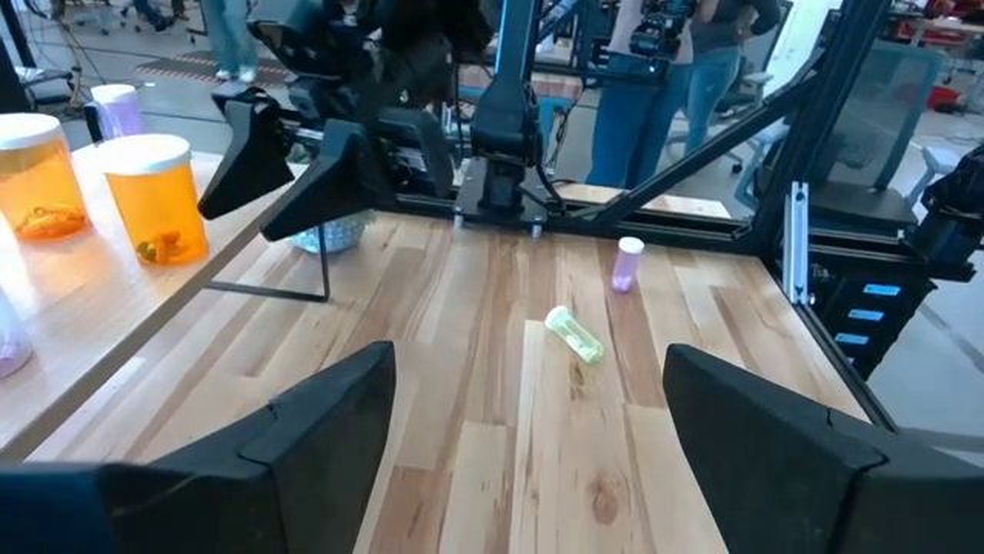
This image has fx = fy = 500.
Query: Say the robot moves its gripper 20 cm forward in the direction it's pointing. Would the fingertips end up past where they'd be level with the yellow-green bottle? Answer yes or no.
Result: No
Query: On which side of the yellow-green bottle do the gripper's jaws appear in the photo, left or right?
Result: Left
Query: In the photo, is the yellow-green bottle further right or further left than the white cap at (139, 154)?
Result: Right
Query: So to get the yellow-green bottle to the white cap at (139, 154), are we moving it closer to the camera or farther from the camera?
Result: Closer
